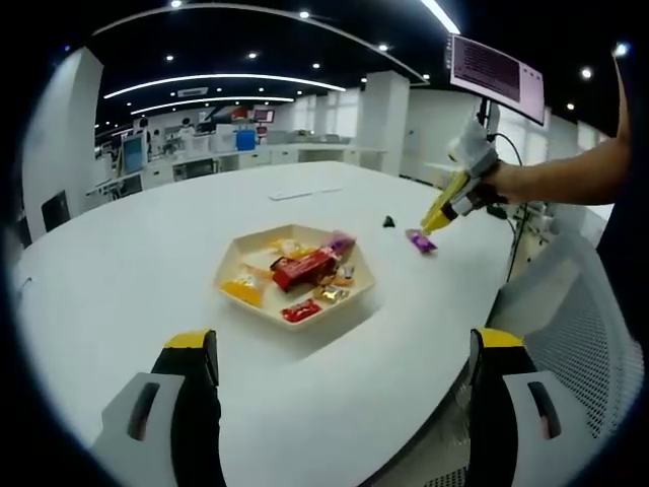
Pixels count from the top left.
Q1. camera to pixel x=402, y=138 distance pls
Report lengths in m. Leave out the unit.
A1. 4.18

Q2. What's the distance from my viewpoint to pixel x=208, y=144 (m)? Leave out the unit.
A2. 1.91

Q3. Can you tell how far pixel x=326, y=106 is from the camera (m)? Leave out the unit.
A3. 5.53

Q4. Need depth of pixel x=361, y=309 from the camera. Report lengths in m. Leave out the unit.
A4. 0.26

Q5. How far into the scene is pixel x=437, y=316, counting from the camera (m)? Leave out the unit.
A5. 0.25

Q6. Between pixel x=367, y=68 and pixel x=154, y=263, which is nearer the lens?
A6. pixel x=154, y=263

